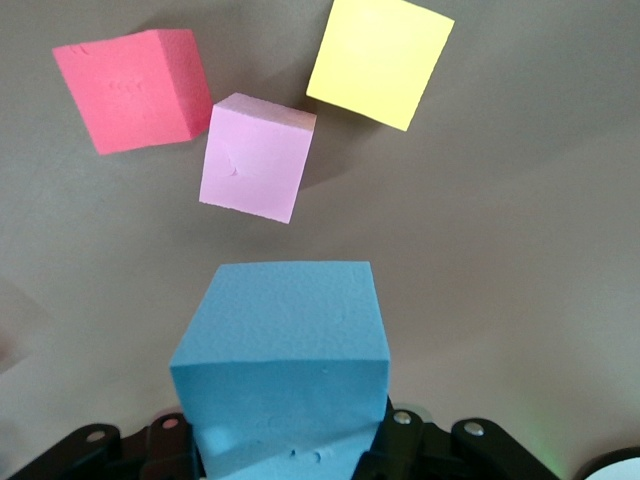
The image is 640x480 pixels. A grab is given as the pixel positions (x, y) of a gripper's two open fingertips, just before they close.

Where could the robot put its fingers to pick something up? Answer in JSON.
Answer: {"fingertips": [[197, 156], [322, 170]]}

